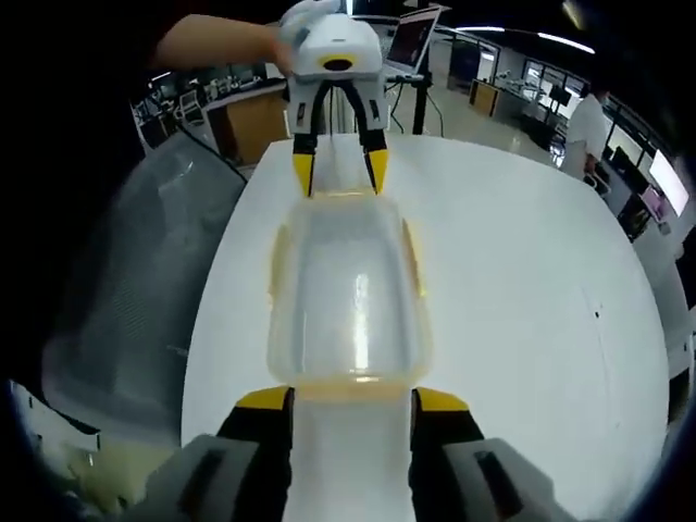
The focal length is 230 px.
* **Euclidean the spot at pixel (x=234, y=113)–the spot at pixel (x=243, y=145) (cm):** 33.9
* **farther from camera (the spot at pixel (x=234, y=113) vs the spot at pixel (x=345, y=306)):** spot at pixel (x=234, y=113)
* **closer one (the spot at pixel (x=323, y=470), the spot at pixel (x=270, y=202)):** spot at pixel (x=323, y=470)
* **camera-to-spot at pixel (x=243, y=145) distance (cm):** 164.6
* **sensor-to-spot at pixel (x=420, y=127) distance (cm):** 66.5
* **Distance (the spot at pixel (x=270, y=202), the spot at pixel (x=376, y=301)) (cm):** 23.0
